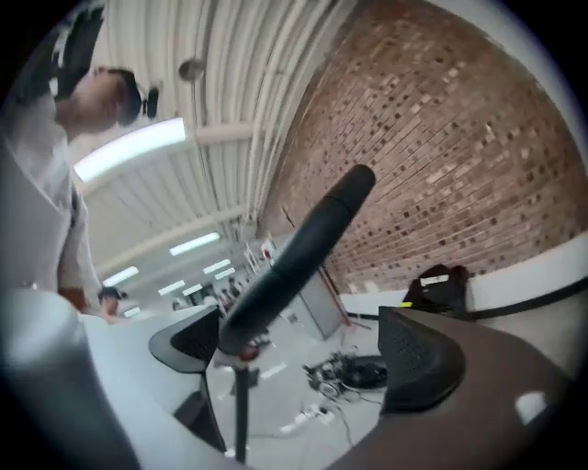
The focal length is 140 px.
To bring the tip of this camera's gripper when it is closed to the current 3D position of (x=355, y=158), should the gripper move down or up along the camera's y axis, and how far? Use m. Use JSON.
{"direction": "up", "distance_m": 0.723}

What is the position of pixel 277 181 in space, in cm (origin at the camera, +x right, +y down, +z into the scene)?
(-24.1, -92.0, 218.1)

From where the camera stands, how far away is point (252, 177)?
1.970 metres

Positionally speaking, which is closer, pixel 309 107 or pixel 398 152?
pixel 398 152

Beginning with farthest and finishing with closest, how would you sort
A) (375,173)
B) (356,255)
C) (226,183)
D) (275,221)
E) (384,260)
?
(275,221) → (226,183) → (356,255) → (384,260) → (375,173)

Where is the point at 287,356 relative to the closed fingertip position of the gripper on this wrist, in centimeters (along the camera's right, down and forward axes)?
(-6.6, 152.9, 140.3)

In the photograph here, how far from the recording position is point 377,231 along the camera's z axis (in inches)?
43.88

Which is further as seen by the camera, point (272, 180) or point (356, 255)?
point (272, 180)

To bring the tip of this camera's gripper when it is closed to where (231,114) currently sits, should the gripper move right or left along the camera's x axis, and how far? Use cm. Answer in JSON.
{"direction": "left", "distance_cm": 71.0}

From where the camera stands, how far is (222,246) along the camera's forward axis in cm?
447.9

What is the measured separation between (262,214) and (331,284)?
2.262 m

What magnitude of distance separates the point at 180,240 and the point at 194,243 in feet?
1.901

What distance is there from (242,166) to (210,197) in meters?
0.868

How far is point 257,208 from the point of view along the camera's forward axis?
2.900 m

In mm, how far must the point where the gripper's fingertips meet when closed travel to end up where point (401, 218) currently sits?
1167

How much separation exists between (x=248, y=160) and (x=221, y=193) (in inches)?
33.43

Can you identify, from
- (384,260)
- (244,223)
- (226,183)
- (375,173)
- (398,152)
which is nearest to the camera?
(398,152)

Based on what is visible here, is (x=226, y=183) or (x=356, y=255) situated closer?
(x=356, y=255)

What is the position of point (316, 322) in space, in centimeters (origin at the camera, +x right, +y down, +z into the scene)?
(30.8, 110.4, 162.1)

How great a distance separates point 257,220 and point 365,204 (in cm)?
295.0

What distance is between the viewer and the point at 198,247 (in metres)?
3.894

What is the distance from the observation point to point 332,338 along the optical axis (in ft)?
4.837

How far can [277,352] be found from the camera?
168.8cm

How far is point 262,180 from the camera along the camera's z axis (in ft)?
7.142

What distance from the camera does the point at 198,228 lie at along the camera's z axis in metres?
2.679

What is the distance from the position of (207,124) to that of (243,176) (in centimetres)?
119.8

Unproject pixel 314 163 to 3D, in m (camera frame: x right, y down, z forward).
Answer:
(0.243, -0.811, 1.419)
